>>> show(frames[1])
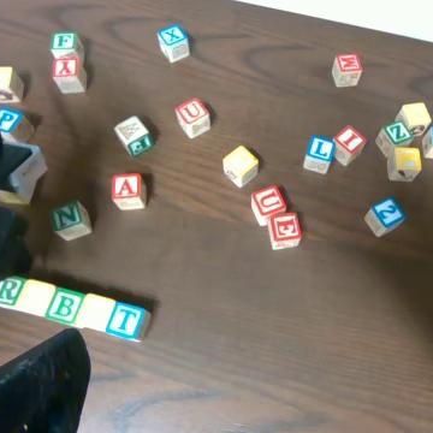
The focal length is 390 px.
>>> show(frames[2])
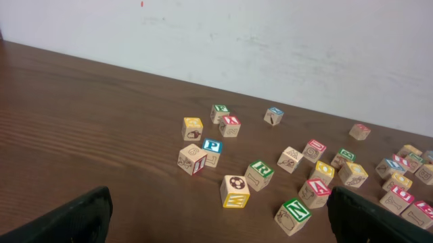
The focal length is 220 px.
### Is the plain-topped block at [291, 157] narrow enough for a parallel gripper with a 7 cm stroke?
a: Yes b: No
a

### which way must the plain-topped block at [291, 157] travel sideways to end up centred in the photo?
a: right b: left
b

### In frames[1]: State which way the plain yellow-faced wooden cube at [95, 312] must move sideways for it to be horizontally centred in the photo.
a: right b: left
a

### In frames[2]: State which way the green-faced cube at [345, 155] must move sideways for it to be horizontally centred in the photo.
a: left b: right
a

